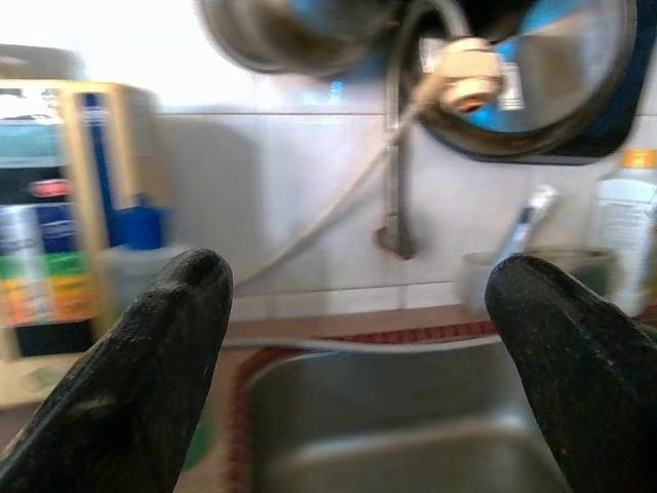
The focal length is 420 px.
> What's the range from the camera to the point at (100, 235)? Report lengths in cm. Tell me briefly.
32.2 centimeters, roughly.
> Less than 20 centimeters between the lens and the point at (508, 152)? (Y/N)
N.
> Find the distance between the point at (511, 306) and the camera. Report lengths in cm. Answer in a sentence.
It's roughly 9.4 centimeters from the lens.
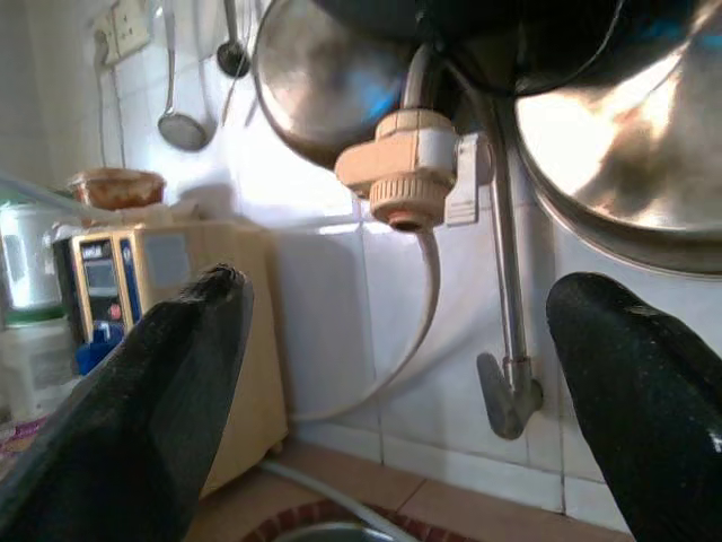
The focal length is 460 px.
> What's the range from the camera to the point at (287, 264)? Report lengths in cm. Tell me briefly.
54.5 centimeters, roughly.
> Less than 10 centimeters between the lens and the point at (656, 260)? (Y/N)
N.
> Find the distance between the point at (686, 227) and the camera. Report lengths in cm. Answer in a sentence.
It's roughly 26.2 centimeters from the lens.
